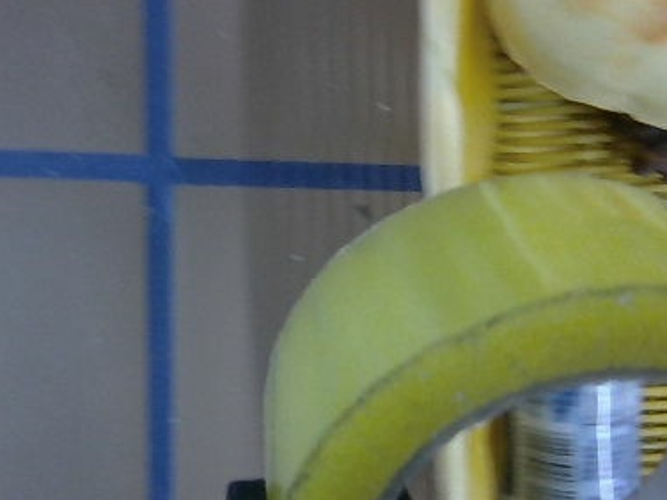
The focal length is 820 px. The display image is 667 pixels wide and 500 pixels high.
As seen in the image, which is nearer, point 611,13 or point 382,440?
point 382,440

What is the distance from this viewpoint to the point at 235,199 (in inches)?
11.81

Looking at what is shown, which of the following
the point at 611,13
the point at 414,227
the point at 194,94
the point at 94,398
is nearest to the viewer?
the point at 414,227

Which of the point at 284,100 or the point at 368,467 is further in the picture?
the point at 284,100

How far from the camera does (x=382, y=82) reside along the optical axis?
29.7cm

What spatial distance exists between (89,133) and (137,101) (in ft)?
0.068

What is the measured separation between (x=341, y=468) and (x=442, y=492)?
0.144m

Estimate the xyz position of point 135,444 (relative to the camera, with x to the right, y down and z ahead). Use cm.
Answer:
(-7.7, 7.6, 31.8)

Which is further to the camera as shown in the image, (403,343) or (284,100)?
(284,100)

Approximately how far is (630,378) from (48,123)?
22.2 centimetres

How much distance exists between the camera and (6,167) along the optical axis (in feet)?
0.936

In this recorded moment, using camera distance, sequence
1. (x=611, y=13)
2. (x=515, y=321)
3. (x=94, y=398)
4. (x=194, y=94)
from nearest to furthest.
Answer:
(x=515, y=321) → (x=611, y=13) → (x=194, y=94) → (x=94, y=398)

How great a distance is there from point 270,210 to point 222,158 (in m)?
0.026

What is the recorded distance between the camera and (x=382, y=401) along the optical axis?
0.125m

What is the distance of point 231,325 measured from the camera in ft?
1.021

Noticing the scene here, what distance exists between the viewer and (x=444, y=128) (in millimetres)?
238

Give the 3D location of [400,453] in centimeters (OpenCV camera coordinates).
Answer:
(1.0, 3.1, 12.9)

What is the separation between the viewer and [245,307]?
1.019 feet

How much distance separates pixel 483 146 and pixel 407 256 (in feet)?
0.464

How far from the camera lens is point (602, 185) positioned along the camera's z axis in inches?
6.10

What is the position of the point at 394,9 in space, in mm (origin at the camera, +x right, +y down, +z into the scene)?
(22, -85, 292)

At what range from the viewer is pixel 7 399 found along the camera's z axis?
0.306m

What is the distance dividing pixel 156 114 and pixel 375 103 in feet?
0.259
